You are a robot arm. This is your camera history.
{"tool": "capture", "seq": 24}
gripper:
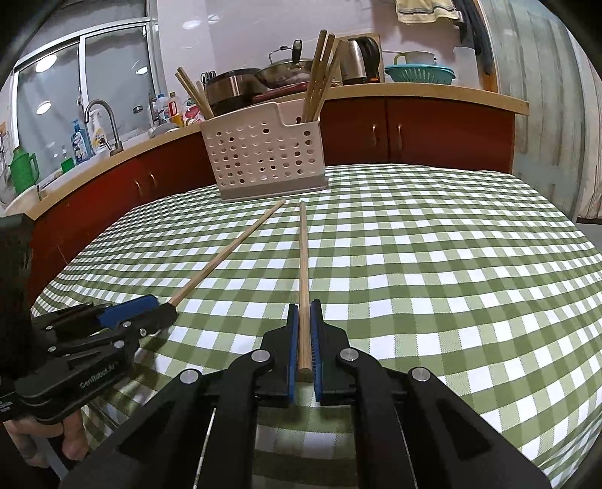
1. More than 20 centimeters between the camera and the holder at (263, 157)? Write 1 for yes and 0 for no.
1
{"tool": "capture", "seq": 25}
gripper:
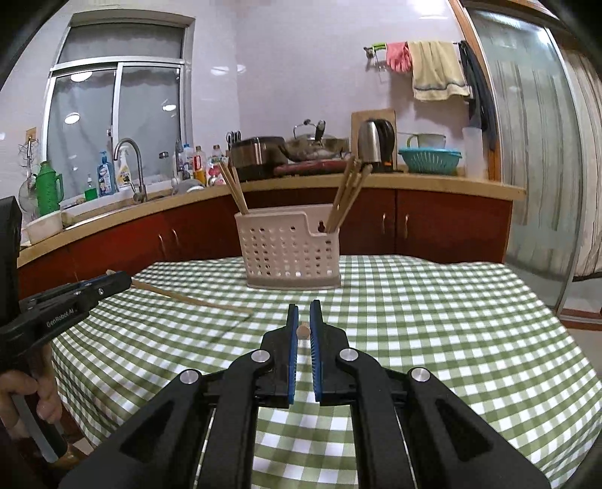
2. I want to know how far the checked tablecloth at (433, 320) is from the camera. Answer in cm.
Roughly 29.6 centimeters
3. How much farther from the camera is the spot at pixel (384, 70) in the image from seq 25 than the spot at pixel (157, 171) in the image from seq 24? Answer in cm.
21.4 centimeters
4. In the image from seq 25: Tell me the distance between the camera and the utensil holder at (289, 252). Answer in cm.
Roughly 40.6 centimeters
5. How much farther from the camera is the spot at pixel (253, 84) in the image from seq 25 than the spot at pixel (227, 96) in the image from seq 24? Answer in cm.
55.4 centimeters
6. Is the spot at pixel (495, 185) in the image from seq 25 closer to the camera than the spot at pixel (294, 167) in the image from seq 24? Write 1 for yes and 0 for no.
0
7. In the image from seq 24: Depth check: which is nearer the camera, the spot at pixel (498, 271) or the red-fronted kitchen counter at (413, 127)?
The spot at pixel (498, 271)
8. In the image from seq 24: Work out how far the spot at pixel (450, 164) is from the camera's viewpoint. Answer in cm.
Roughly 50.1 centimeters
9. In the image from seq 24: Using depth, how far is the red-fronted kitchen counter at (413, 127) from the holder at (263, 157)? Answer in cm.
Roughly 44.5 centimeters
